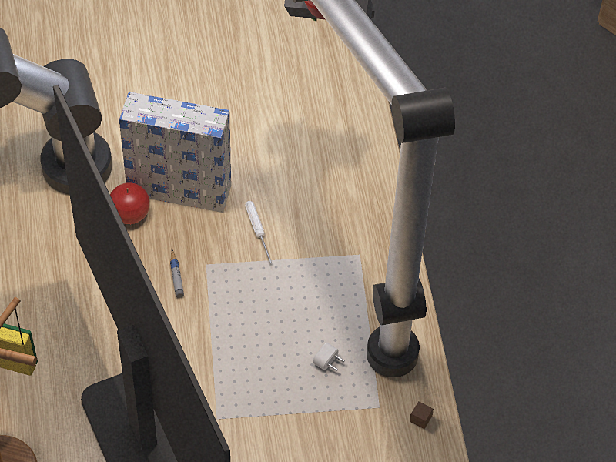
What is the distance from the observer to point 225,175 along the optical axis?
2.850m

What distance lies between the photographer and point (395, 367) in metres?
2.706

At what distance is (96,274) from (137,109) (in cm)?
28.0

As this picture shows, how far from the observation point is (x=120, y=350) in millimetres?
2481

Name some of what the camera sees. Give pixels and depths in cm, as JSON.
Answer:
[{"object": "block", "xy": [421, 415], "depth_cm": 266.9}, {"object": "box", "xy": [177, 150], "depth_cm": 277.9}]

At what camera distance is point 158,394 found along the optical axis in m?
2.469

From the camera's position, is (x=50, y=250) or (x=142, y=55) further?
(x=142, y=55)

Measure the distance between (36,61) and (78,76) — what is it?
0.320 m

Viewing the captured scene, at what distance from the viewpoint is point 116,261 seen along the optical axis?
7.904 ft

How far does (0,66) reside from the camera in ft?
8.585

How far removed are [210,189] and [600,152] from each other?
139.8 cm

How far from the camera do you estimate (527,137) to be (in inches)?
157.37

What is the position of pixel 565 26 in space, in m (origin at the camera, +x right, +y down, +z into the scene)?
(0.613, -0.487, 4.183)

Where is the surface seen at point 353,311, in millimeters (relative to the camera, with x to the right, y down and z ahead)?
(73, 128, 2799)

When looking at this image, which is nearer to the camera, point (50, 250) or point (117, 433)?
point (117, 433)

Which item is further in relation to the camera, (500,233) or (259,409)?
(500,233)

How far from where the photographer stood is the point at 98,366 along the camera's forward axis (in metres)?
2.732

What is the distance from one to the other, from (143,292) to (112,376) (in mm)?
470
